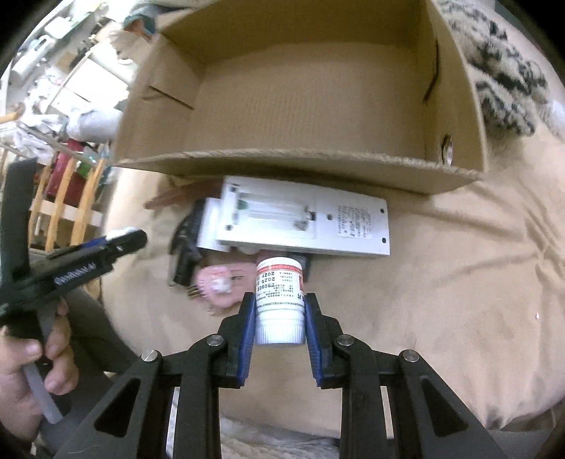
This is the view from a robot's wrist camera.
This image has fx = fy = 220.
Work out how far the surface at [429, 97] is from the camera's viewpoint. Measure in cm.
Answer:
12.1 cm
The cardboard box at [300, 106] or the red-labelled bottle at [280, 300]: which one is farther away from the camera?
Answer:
The cardboard box
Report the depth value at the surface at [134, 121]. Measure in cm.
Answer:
16.2 cm
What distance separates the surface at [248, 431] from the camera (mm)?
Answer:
155 mm
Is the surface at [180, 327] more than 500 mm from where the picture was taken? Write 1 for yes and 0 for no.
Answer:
0
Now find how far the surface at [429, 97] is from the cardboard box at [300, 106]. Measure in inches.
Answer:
4.9 in
